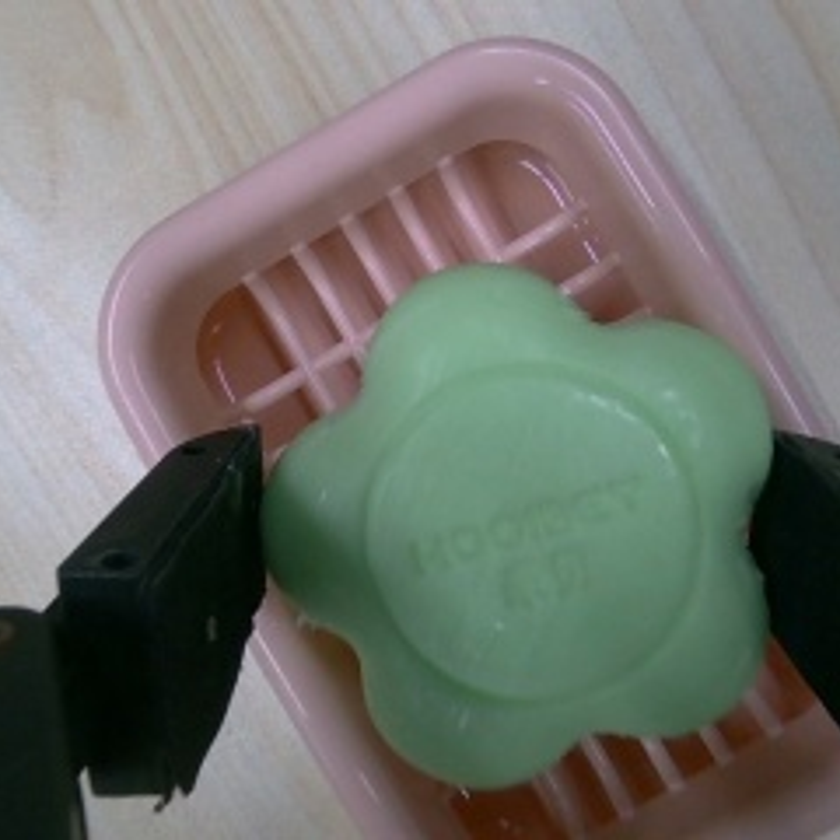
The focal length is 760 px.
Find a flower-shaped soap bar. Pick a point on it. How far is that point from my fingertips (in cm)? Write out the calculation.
Where the fingertips would meet: at (493, 463), depth ~ 11.2 cm
Flower-shaped soap bar: at (509, 509), depth ~ 7.3 cm
Forward = object depth - fingertip depth = 7.3 - 11.2 = -3.9 cm
Right of the fingertips ~ -0.1 cm
Down from the fingertips ~ 0.2 cm
Distance = sqrt(forward**2 + right**2 + down**2) = sqrt((-3.9)**2 + (-0.1)**2 + 0.2**2) = 3.9 cm
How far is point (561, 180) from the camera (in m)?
0.114
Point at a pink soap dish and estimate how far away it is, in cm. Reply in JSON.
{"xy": [491, 166], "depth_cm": 11.4}
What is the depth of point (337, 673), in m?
0.110
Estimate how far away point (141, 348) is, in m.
0.109
